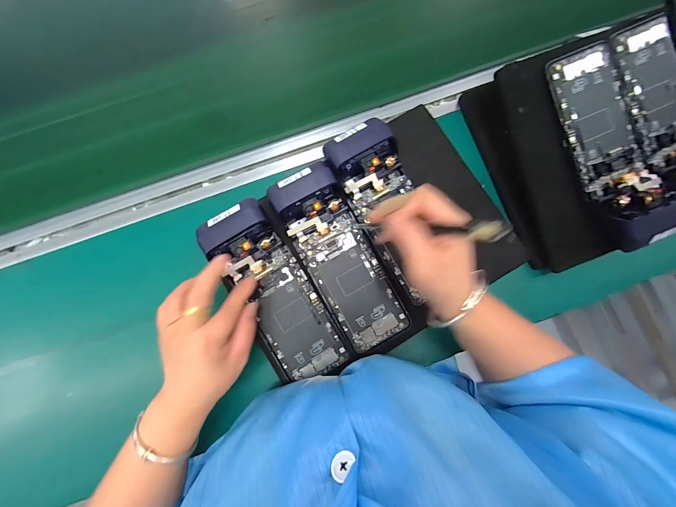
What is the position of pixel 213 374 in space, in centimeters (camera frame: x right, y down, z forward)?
(-11.6, 11.3, 27.1)

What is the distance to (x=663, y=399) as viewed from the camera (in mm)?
905

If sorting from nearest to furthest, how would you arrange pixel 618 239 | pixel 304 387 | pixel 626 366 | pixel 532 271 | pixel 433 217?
pixel 433 217 < pixel 304 387 < pixel 618 239 < pixel 532 271 < pixel 626 366

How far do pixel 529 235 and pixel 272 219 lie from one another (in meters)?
0.319

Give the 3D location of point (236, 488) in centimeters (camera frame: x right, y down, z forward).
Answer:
(-7.3, 17.0, 21.0)

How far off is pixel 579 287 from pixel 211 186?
1.708ft

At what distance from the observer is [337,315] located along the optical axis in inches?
13.74

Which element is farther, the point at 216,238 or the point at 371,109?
the point at 371,109

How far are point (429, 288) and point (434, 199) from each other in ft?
0.251

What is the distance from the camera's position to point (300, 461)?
0.216 metres

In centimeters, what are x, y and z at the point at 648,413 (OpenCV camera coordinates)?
(22.8, 11.8, 21.4)

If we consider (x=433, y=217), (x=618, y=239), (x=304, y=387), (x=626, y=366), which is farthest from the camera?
(x=626, y=366)

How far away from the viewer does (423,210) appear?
248 millimetres

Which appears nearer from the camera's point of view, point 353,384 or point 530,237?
point 353,384

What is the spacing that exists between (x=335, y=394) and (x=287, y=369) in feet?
0.321

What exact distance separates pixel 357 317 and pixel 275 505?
0.191 metres

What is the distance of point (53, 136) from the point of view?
1.321 feet

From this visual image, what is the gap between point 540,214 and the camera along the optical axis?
0.346m

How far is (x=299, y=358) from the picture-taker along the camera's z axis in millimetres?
344

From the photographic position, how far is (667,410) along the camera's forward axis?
0.709ft

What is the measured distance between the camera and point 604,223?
330mm

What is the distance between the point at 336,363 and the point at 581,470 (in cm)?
22.4

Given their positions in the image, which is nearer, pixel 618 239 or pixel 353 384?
pixel 353 384
